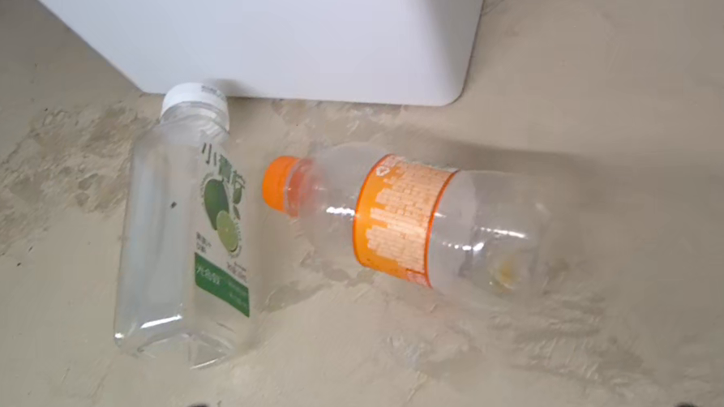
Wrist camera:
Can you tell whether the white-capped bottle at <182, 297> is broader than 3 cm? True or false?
True.
